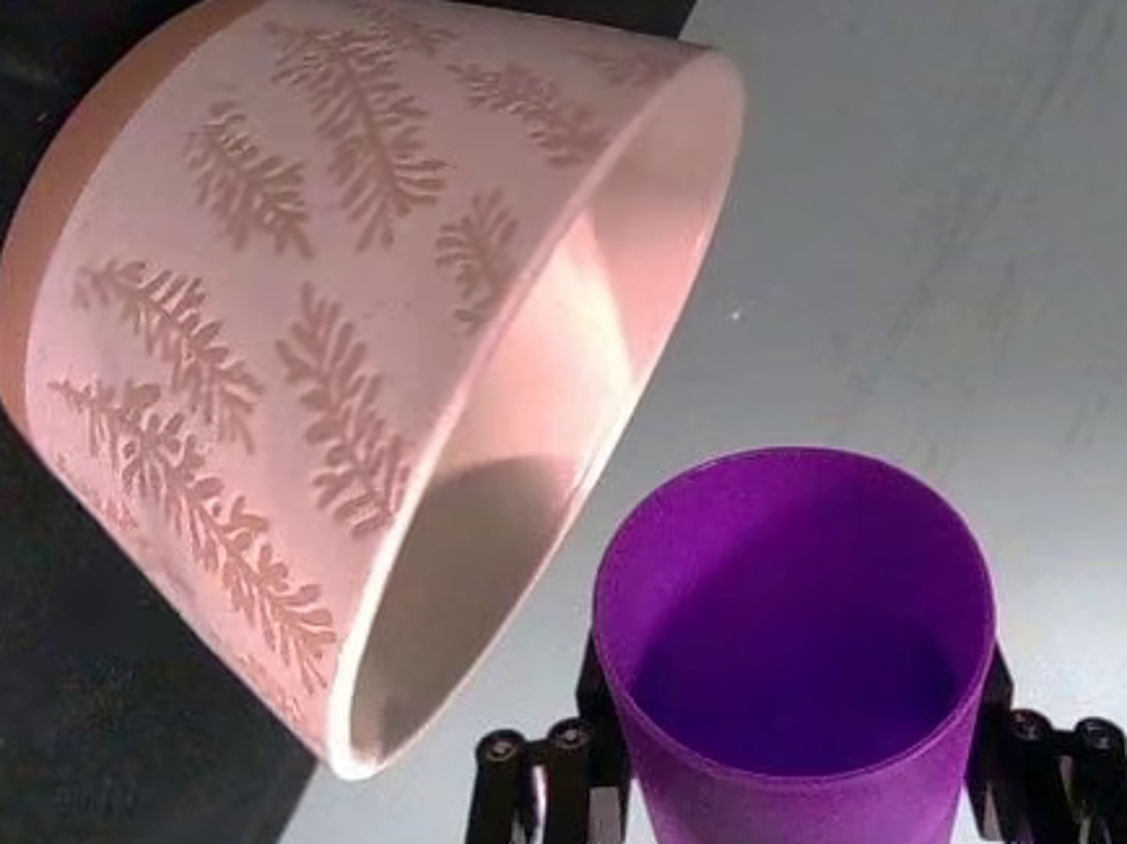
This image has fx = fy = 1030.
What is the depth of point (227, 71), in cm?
14.4
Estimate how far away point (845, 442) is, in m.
0.693
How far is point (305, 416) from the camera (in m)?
0.122
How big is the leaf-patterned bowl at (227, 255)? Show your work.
Actual span: about 9.8 cm
Edges: (176, 608), (476, 9)
Span in the image = sqrt((476 - 176)^2 + (608 - 9)^2) = 670 px
